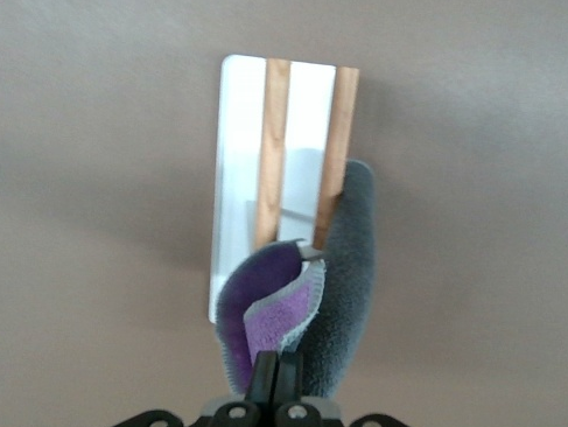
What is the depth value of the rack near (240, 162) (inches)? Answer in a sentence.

It's about 15.1 in away.

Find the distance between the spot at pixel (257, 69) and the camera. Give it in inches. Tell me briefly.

Maybe 14.2 in.

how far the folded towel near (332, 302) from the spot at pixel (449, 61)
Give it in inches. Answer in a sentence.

I'd say 11.0 in.

